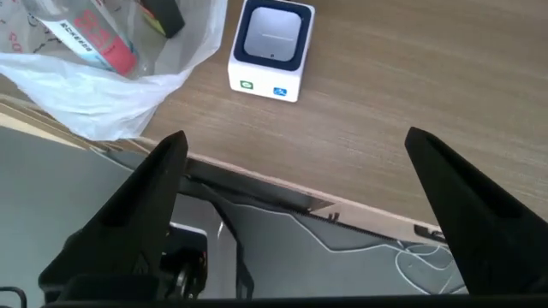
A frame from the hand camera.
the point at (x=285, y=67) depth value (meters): 0.350
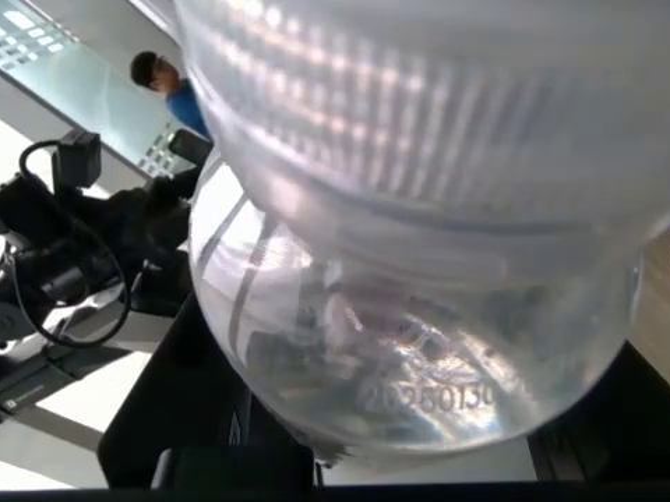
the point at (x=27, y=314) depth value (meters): 0.382
